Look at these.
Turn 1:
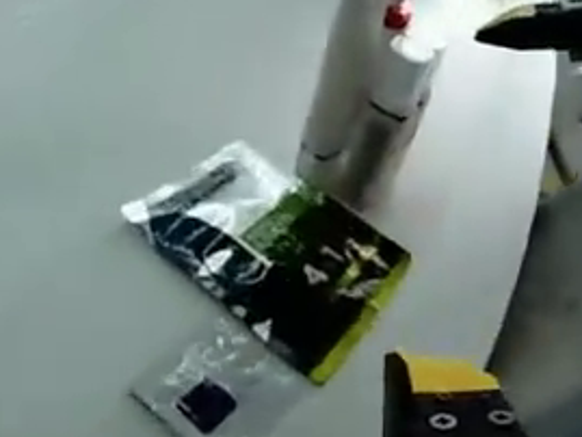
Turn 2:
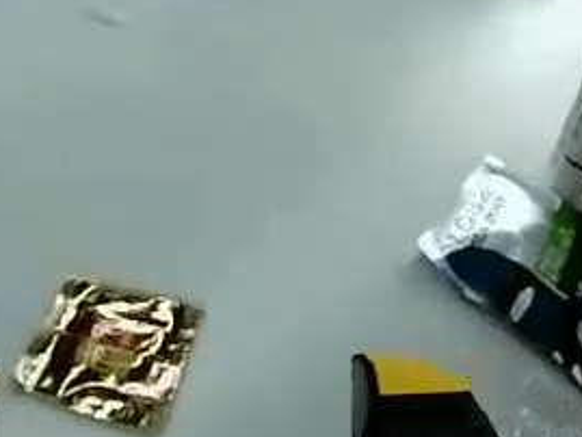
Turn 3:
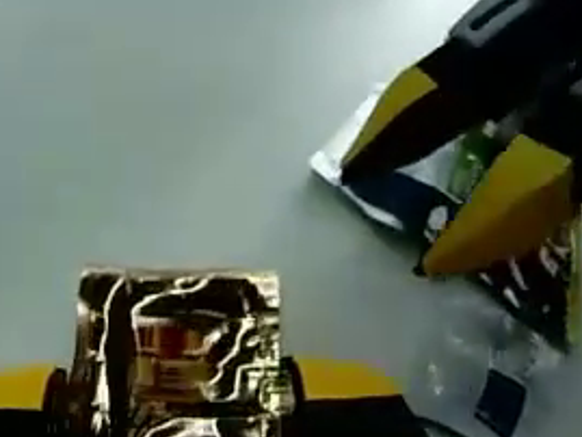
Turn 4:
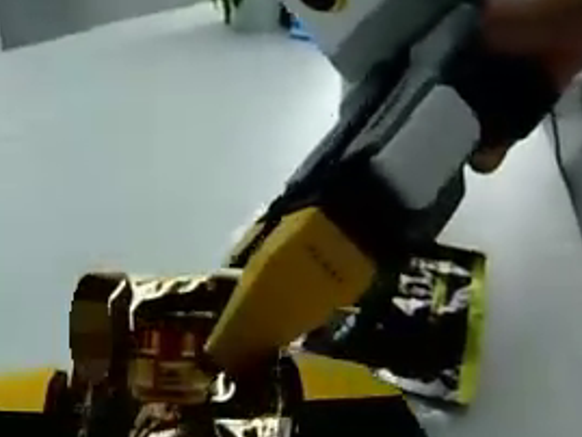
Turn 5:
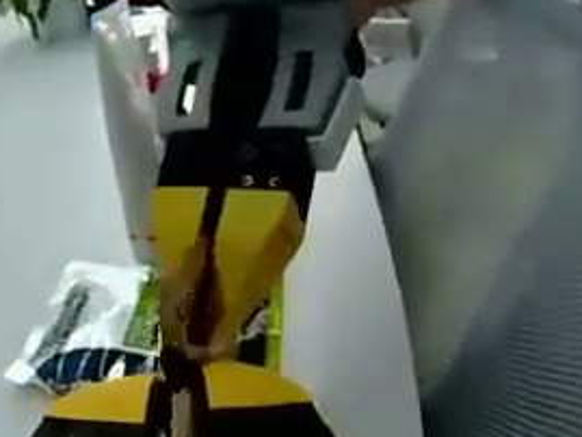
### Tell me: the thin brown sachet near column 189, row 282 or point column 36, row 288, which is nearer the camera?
The thin brown sachet near column 189, row 282

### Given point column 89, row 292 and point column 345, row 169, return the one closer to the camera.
Point column 89, row 292

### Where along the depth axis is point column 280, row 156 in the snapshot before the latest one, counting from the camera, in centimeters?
41.3 centimetres

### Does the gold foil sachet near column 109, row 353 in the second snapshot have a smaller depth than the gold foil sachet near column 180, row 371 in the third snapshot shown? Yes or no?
No

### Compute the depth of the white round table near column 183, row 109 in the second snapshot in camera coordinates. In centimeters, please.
29.7 centimetres

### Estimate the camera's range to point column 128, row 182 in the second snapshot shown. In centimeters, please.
24.2 centimetres

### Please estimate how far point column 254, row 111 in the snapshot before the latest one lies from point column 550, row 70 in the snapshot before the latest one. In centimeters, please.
41.2 centimetres

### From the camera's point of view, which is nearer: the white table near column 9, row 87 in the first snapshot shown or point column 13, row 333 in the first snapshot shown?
Point column 13, row 333 in the first snapshot shown

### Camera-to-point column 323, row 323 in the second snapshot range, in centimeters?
20.0 centimetres

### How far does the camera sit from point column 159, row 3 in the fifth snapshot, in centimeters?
100.2 centimetres

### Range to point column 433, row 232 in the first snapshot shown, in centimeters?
33.5 centimetres

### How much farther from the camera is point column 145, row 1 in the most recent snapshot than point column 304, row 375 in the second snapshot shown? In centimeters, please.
80.2 centimetres

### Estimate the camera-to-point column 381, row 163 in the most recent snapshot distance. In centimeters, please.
43.0 centimetres

